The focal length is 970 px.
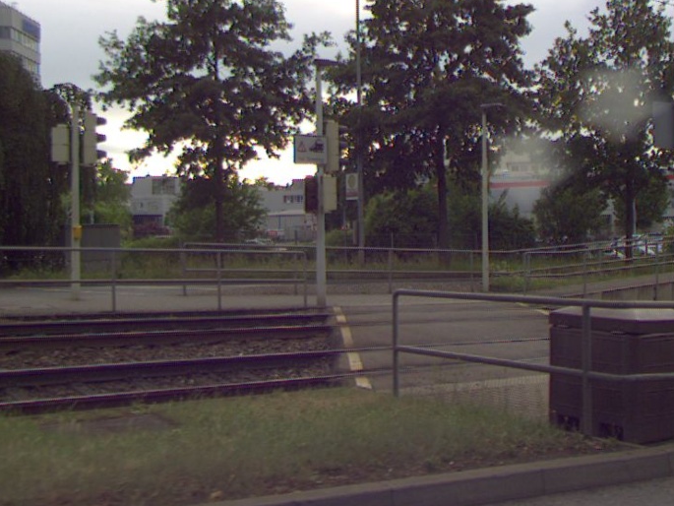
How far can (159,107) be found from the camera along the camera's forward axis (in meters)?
29.1

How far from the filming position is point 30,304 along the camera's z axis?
14143 mm

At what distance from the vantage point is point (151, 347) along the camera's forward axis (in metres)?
11.4

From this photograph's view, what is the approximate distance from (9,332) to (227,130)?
18614mm

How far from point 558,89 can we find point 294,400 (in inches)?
1388

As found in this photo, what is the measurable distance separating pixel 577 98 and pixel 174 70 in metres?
18.6

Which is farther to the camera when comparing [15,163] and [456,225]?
[456,225]

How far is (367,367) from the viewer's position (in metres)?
9.82

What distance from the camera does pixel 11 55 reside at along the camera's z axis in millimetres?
28115

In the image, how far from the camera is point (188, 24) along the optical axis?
94.4 feet

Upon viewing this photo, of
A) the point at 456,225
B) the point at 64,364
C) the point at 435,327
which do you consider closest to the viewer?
the point at 64,364

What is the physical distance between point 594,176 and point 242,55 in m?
20.4

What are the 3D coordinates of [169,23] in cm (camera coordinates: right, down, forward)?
(-505, -667, 2914)

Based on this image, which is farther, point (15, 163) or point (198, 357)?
point (15, 163)

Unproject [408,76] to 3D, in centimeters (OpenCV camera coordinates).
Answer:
(279, -656, 3730)

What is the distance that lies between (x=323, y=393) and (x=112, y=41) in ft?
83.2

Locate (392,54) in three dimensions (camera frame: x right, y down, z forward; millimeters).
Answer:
(2168, -7502, 37889)

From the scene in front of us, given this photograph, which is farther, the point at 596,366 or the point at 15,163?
the point at 15,163

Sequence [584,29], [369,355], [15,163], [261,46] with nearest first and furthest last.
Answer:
[369,355], [15,163], [261,46], [584,29]

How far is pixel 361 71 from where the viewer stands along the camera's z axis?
35.3m

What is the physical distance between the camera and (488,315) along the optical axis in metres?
14.7

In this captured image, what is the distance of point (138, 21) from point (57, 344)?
20.8 meters

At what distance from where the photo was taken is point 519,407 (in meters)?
7.44
